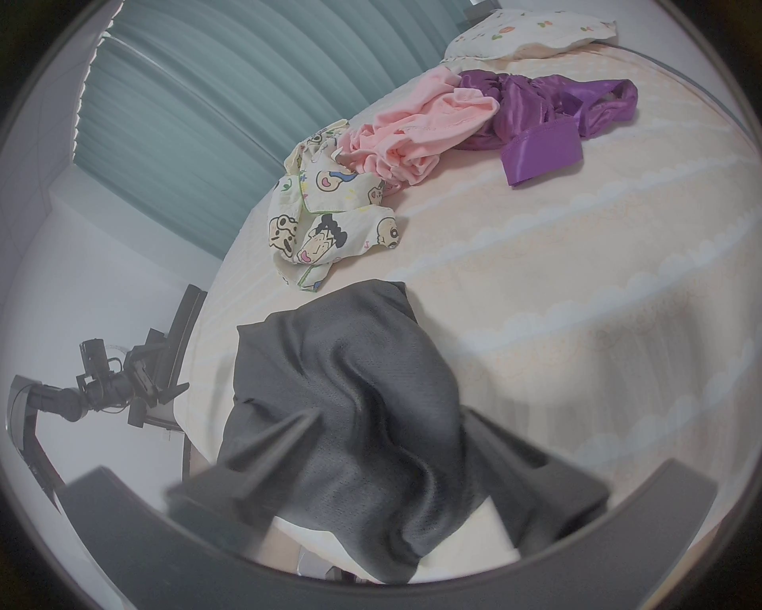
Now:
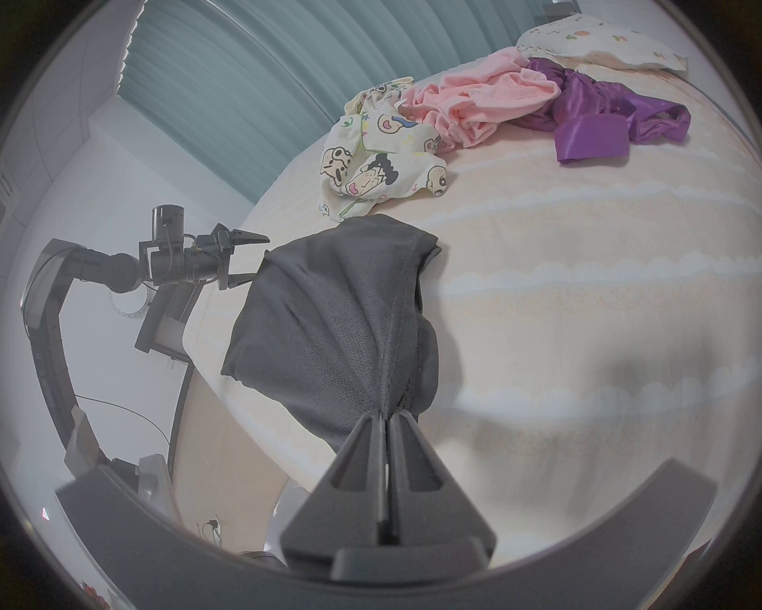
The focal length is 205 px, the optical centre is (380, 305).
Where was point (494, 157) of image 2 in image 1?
[442, 192]
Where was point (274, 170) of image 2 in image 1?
[236, 224]
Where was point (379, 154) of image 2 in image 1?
[324, 215]
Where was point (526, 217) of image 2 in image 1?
[487, 260]
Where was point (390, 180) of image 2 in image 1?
[340, 243]
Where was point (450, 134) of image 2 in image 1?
[393, 175]
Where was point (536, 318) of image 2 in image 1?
[514, 380]
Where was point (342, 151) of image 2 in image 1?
[286, 219]
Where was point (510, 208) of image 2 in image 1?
[468, 252]
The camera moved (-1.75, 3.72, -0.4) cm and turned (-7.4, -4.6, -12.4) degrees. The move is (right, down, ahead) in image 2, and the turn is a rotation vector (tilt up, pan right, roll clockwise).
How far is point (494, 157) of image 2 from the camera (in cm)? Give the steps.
Match in image 1: (442, 192)
Lens distortion: too large to triangulate
Estimated depth ≈ 17.7 cm
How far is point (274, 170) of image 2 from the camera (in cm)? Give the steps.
Match in image 1: (236, 224)
Lens distortion: too large to triangulate
Estimated depth ≈ 173.4 cm
